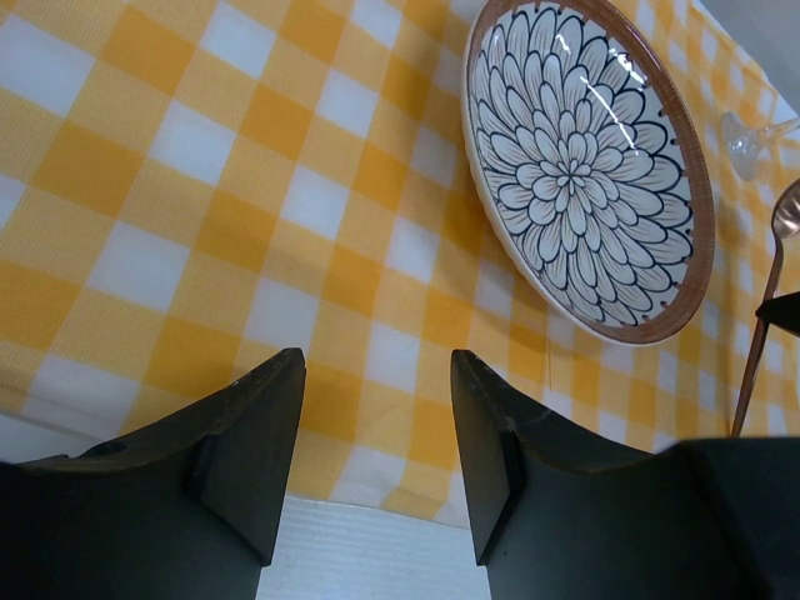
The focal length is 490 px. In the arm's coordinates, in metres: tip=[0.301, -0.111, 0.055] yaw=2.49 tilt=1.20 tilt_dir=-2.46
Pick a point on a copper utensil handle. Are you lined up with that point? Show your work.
Copper utensil handle: pixel (759, 336)
Where the gripper would land if lowered vertically: (326, 374)
Gap right in the image ~ 0.345 m
Gap up in the image ~ 0.046 m
Image right, in the arm's axes = (cos(yaw), sin(yaw)) = (cos(2.49), sin(2.49)) = (-0.795, 0.606)
Image up, in the arm's axes = (-sin(yaw), cos(yaw)) = (-0.606, -0.795)
Move = gap right * image right + gap up * image up = 0.345 * (-0.795, 0.606) + 0.046 * (-0.606, -0.795) = (-0.302, 0.172) m
Target = tip + move = (0.301, -0.111) + (-0.302, 0.172) = (-0.001, 0.061) m
Distance to move = sqrt((-0.302)**2 + 0.172**2) = 0.348 m
Lined up (within 0.02 m)? 0.348 >= 0.02, so no
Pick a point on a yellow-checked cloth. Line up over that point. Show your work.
Yellow-checked cloth: pixel (238, 184)
Where the gripper would land if lowered vertically: (326, 374)
Gap right in the image ~ -0.039 m
Gap up in the image ~ 0.069 m
Image right, in the arm's axes = (cos(yaw), sin(yaw)) = (cos(2.49), sin(2.49)) = (-0.795, 0.606)
Image up, in the arm's axes = (-sin(yaw), cos(yaw)) = (-0.606, -0.795)
Move = gap right * image right + gap up * image up = -0.039 * (-0.795, 0.606) + 0.069 * (-0.606, -0.795) = (-0.011, -0.078) m
Target = tip + move = (0.301, -0.111) + (-0.011, -0.078) = (0.290, -0.189) m
Distance to move = sqrt((-0.011)**2 + (-0.078)**2) = 0.079 m
Lined up already (within 0.02 m)? 0.079 >= 0.02, so no
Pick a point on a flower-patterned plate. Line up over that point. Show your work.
Flower-patterned plate: pixel (588, 163)
Where the gripper would land if lowered vertically: (326, 374)
Gap right in the image ~ 0.163 m
Gap up in the image ~ 0.137 m
Image right, in the arm's axes = (cos(yaw), sin(yaw)) = (cos(2.49), sin(2.49)) = (-0.795, 0.606)
Image up, in the arm's axes = (-sin(yaw), cos(yaw)) = (-0.606, -0.795)
Move = gap right * image right + gap up * image up = 0.163 * (-0.795, 0.606) + 0.137 * (-0.606, -0.795) = (-0.213, -0.010) m
Target = tip + move = (0.301, -0.111) + (-0.213, -0.010) = (0.088, -0.121) m
Distance to move = sqrt((-0.213)**2 + (-0.010)**2) = 0.213 m
Lined up already (within 0.02 m)? 0.213 >= 0.02, so no
